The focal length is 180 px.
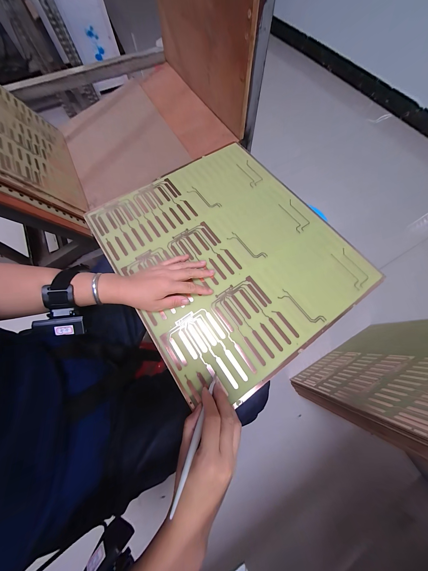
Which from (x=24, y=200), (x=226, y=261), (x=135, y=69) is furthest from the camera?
(x=135, y=69)

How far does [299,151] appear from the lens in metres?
1.740

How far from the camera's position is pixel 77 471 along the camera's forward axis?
0.268m

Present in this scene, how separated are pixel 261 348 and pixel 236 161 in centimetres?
44.8

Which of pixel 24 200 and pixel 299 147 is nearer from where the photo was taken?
pixel 24 200

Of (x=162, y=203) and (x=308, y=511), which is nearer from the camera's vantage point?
(x=162, y=203)

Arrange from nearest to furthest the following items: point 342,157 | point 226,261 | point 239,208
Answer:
point 226,261
point 239,208
point 342,157

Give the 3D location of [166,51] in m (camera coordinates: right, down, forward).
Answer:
(-0.186, -0.919, 0.713)

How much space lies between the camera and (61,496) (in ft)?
0.821

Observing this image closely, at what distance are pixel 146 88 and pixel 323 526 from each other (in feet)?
5.723

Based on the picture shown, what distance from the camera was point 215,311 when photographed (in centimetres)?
33.0

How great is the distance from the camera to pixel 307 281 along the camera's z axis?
0.351 meters

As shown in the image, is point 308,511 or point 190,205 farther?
point 308,511

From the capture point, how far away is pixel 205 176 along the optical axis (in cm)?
45.3

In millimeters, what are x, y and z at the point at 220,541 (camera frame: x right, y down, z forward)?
(19, 763, 541)

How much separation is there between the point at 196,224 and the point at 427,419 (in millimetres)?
513

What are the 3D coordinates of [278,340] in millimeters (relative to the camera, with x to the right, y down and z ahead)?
(110, 94, 311)

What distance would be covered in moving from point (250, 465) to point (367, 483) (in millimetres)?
440

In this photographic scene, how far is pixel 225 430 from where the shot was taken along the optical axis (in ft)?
0.736

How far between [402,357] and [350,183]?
1.865 metres

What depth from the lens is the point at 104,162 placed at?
0.710 metres

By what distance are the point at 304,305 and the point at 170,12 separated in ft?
3.312

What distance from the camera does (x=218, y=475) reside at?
0.202 m
